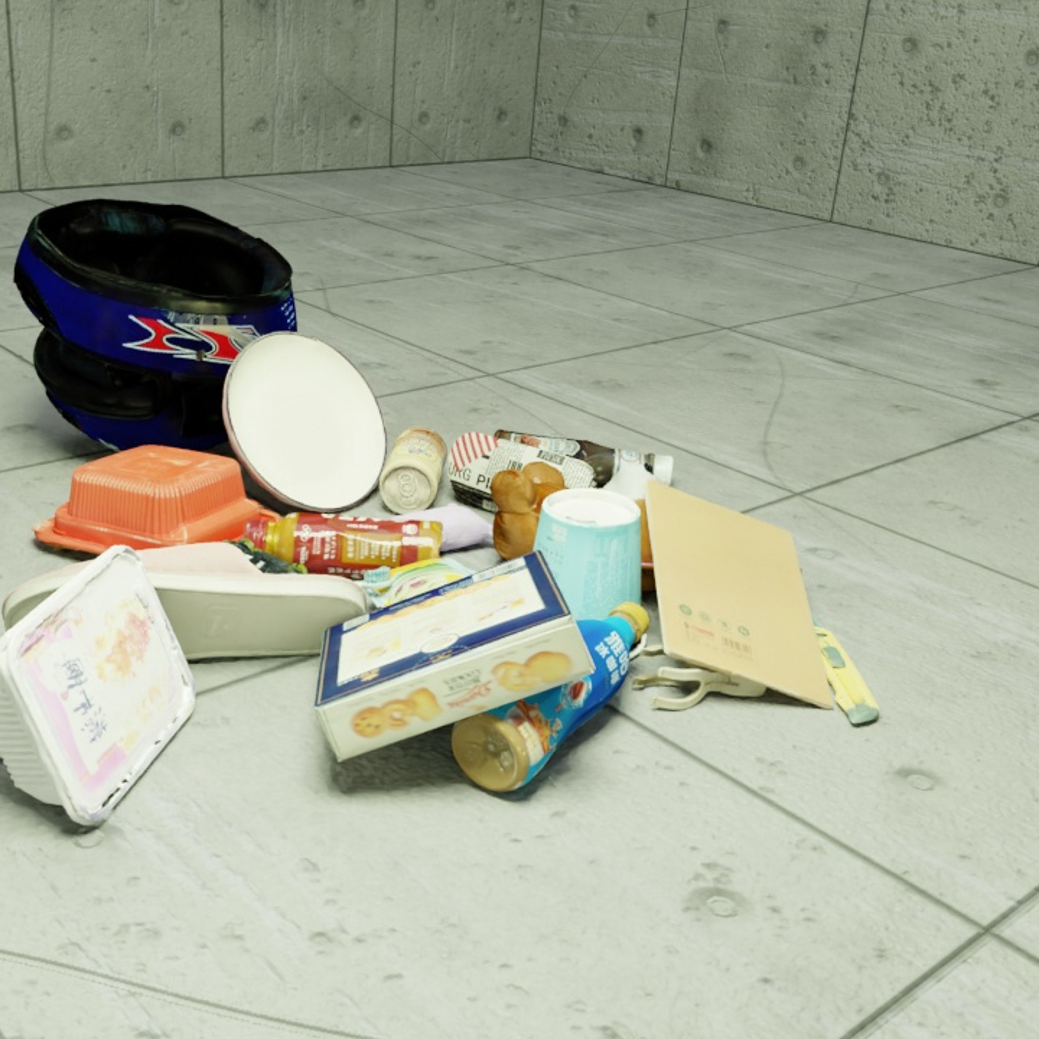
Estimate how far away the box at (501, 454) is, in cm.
132.2
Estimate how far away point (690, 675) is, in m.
0.997
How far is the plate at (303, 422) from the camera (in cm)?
133.6
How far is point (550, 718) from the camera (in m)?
0.925
